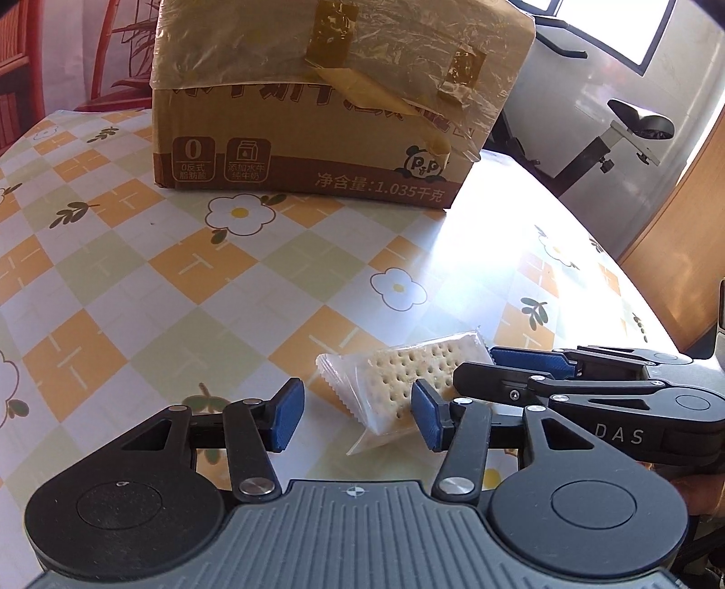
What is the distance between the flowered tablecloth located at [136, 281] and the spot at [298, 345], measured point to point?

Best guess: 115 millimetres.

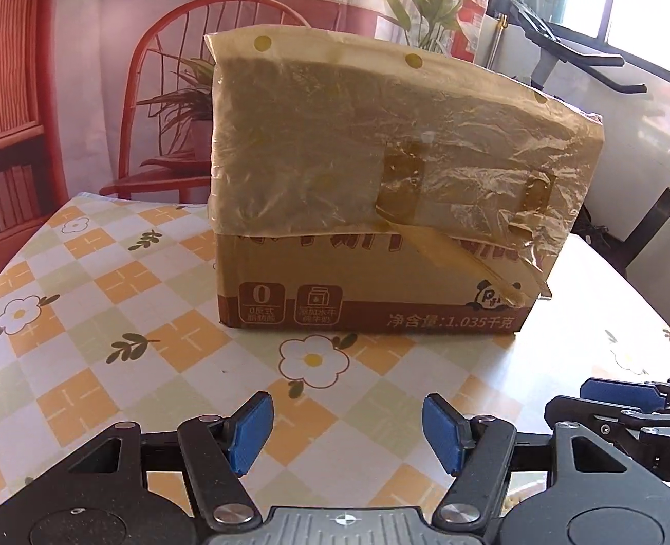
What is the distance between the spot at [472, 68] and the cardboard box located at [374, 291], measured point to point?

Best guess: 182 millimetres.

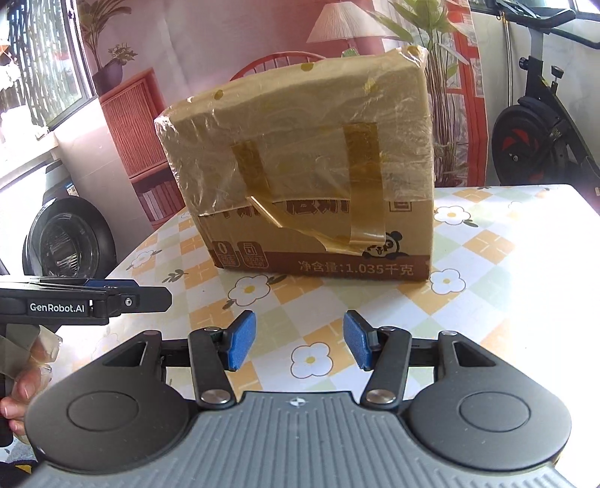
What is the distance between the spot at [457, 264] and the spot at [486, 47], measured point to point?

Best guess: 1339 millimetres.

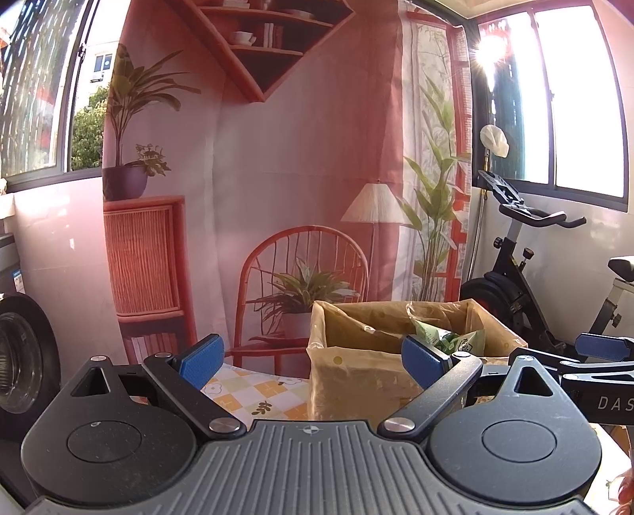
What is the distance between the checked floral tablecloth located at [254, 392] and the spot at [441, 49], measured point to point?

Best guess: 1300 millimetres.

